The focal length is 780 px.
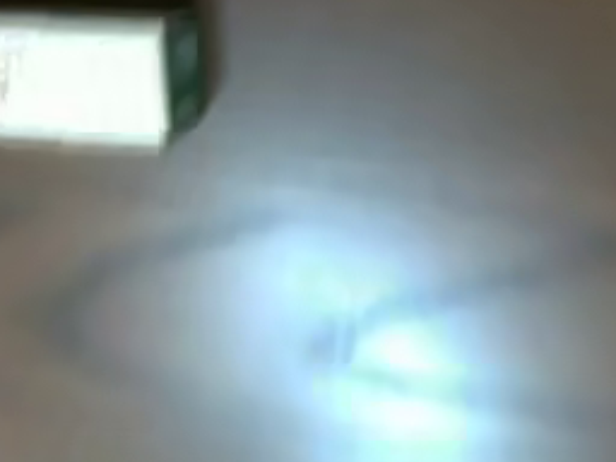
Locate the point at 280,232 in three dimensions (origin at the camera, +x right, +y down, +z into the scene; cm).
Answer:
(-0.8, 0.0, 24.6)

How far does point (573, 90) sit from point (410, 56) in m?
0.047

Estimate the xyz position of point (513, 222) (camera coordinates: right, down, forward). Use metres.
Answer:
(0.062, -0.003, 0.229)

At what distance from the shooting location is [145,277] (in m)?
0.261

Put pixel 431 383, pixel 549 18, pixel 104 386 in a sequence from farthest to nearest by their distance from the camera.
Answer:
1. pixel 104 386
2. pixel 431 383
3. pixel 549 18

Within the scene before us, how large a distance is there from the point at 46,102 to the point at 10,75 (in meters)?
0.011

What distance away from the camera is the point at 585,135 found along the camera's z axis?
217mm

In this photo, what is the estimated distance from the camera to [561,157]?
22.0 cm

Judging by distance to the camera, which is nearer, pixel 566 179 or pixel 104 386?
pixel 566 179

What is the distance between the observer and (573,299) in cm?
23.3

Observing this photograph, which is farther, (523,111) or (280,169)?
(280,169)

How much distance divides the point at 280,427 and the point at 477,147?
118mm

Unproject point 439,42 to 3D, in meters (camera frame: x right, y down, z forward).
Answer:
(0.037, -0.053, 0.217)

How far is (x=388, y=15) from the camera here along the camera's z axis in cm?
21.8

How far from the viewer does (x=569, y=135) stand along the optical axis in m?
0.218

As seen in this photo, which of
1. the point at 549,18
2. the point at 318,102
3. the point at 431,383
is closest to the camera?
the point at 549,18

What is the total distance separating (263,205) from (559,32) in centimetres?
10.1

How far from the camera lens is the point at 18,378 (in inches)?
11.24

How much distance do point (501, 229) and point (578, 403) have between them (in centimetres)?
6.5

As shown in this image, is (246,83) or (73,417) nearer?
(246,83)

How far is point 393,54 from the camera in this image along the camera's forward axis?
22.1 cm

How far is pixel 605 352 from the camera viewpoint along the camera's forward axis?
23.7 centimetres

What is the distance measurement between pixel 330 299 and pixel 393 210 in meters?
0.036
